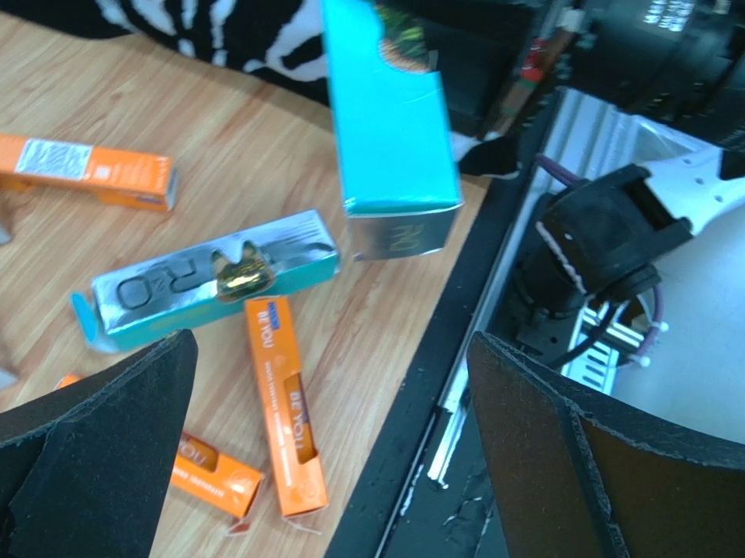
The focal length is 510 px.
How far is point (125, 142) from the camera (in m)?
0.476
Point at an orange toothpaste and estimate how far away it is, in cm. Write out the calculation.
Position in the image: (287, 408)
Edge pixels: (264, 297), (305, 512)
Apparent size = sqrt((305 - 264)^2 + (512 - 297)^2) = 219 px
Actual size ≈ 15.7 cm
Depth = focal length * actual size / apparent size = 510 * 15.7 / 219 = 36.6 cm
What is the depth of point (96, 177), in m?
0.420
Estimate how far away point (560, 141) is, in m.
0.546
